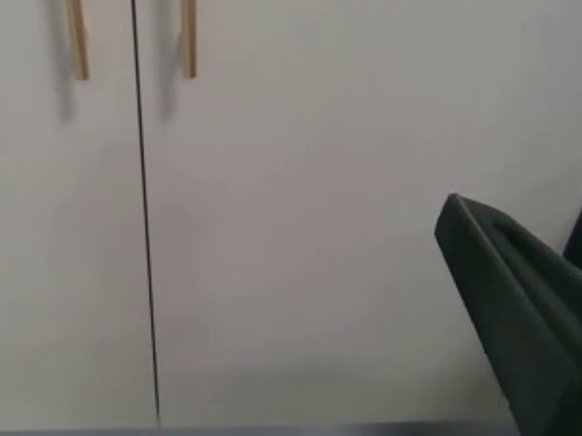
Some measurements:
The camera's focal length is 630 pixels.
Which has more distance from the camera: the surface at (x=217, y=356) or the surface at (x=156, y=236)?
It would be the surface at (x=217, y=356).
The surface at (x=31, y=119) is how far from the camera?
I'd say 0.494 m.
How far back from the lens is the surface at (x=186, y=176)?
That's 0.558 m.
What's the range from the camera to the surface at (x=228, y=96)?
The camera is 0.520 m from the surface at (x=228, y=96).
